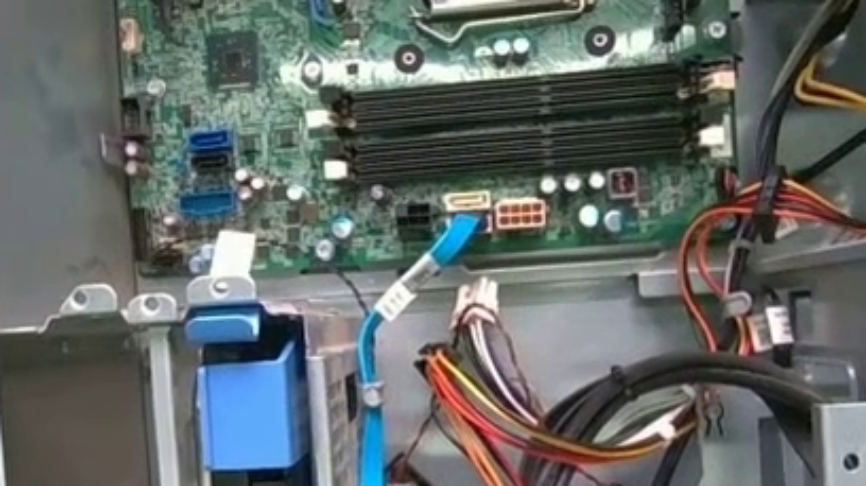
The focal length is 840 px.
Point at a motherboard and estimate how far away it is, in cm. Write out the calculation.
Location: (393, 32)
Endpoints: (122, 53), (731, 41)
Span in the image = √((731 − 122)² + (53 − 41)²) = 609 px
Physical span ≈ 24.9 cm
Depth = focal length × physical span ÷ span in the image = 840 × 24.9 ÷ 609 = 34.3 cm
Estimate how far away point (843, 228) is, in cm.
28.4
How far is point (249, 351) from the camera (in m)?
0.214
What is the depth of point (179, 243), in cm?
35.8
